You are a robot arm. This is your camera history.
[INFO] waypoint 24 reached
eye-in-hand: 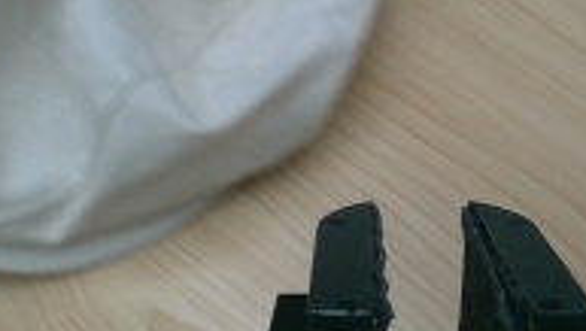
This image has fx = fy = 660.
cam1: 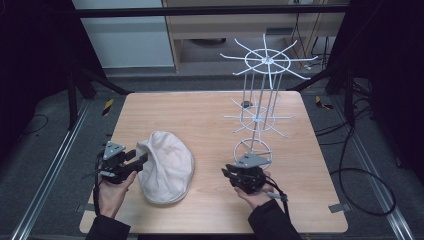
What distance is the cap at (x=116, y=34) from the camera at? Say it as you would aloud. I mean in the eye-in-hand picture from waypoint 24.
two hundred fifty millimetres
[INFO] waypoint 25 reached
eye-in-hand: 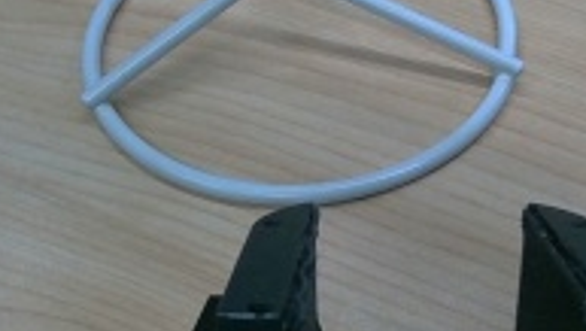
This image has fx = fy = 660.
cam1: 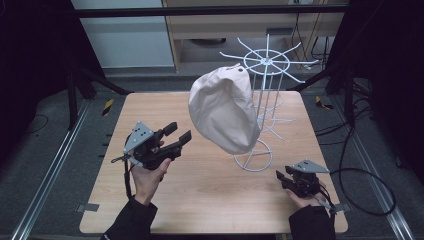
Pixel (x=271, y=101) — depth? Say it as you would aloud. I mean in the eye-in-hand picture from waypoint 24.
two hundred thirty-nine millimetres
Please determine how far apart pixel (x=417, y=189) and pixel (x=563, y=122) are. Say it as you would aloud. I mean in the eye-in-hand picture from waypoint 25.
forty-nine millimetres
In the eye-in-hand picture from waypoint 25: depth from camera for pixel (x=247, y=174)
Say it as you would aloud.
one hundred eighty-two millimetres
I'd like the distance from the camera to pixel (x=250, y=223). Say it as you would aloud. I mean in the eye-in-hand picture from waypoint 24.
two hundred forty-one millimetres
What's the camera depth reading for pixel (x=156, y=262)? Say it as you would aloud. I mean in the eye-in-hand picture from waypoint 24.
two hundred thirty-four millimetres
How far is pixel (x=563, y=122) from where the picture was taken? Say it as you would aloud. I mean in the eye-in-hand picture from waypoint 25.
one hundred eighty-three millimetres
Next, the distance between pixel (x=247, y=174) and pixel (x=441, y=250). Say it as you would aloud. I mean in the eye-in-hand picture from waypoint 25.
fifty-six millimetres
